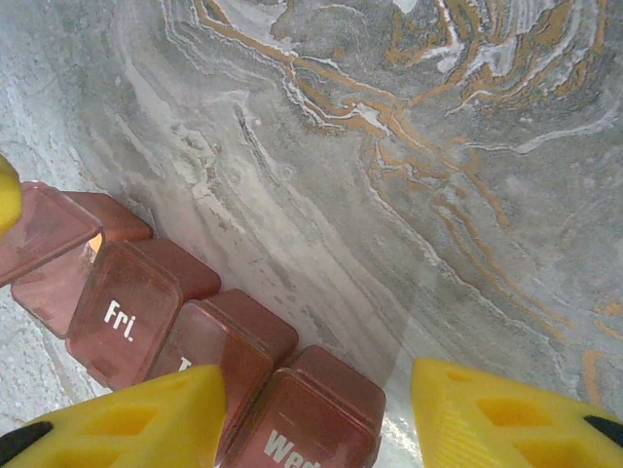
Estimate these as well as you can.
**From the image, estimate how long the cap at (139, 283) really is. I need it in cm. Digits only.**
4.2

